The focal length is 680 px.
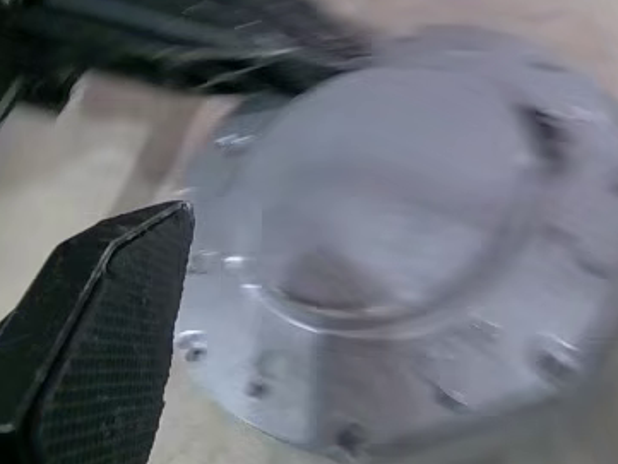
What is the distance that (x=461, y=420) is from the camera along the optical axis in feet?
0.327

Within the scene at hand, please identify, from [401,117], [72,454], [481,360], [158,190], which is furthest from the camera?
[158,190]

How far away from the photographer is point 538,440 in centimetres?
12.2

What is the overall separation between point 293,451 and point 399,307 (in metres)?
0.051

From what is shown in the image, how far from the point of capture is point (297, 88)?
0.137 m

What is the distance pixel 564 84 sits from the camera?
0.118 metres

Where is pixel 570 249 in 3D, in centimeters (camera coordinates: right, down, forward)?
(4.0, 0.3, 10.0)

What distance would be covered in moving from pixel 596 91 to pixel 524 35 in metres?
0.059

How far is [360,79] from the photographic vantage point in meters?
0.125

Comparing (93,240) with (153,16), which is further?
(153,16)

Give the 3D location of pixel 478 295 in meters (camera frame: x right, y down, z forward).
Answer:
(0.025, 0.009, 0.101)

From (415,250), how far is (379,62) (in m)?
0.043

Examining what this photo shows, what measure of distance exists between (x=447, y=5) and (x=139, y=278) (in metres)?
0.136

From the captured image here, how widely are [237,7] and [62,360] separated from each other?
92 mm

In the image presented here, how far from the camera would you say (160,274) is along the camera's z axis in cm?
9.1

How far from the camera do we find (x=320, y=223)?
11.8 cm

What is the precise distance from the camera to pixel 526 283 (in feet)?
0.326

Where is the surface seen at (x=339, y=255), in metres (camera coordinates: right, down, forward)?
(0.005, 0.004, 0.112)

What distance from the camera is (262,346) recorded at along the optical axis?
118 mm

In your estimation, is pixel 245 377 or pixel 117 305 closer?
pixel 117 305

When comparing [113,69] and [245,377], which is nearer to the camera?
[245,377]

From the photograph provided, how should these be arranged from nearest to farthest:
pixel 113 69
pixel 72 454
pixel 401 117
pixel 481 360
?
pixel 72 454 → pixel 481 360 → pixel 401 117 → pixel 113 69
